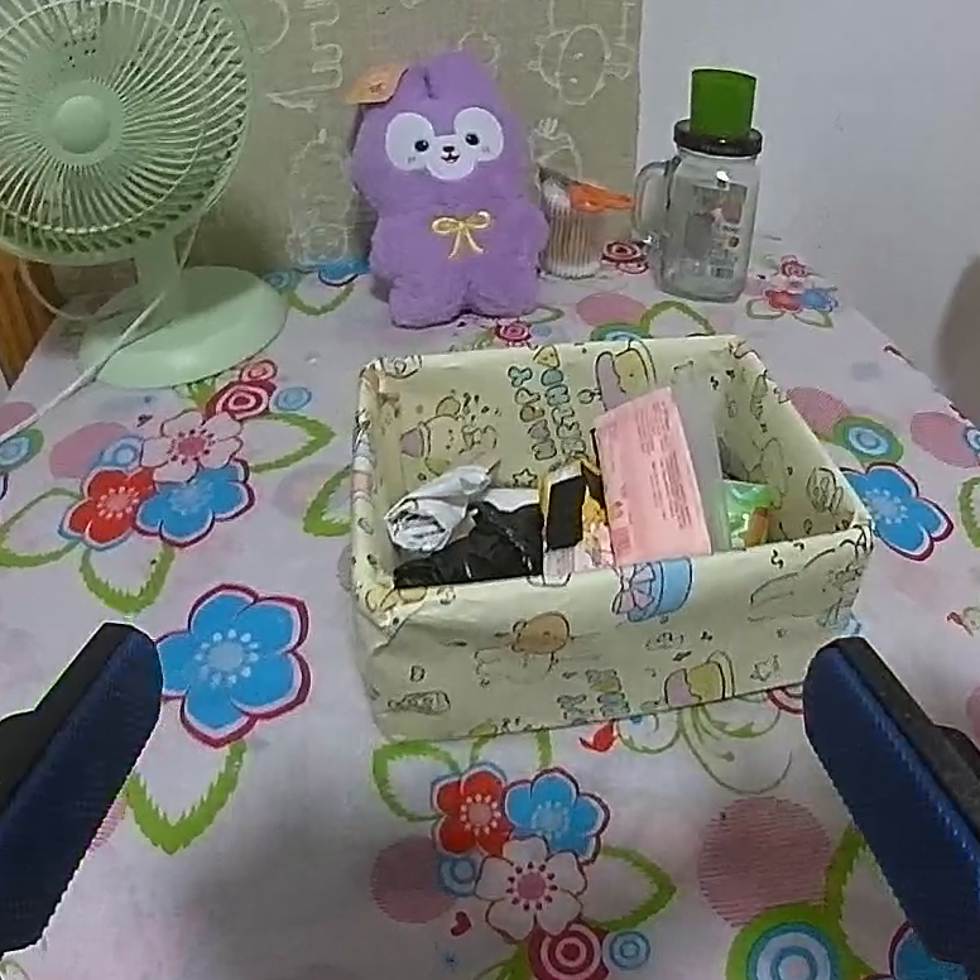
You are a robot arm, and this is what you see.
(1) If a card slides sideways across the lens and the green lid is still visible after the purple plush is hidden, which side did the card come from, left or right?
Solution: Left.
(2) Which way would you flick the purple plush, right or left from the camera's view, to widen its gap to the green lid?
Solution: Left.
